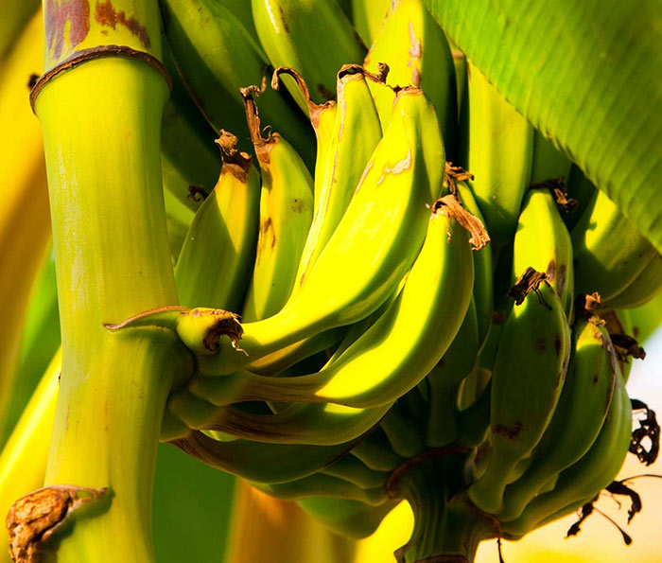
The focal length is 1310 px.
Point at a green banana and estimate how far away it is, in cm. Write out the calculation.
Location: (385, 338)
Edges: (215, 403), (470, 270)
Span in pixels = sqrt((470 - 215)**2 + (403 - 270)**2) = 288 px
True span ~ 13.5 cm
Depth = focal length * true span / span in pixels = 1310 * 13.5 / 288 = 61.4 cm
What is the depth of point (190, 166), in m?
0.81
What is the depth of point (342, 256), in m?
0.61
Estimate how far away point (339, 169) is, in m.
0.67
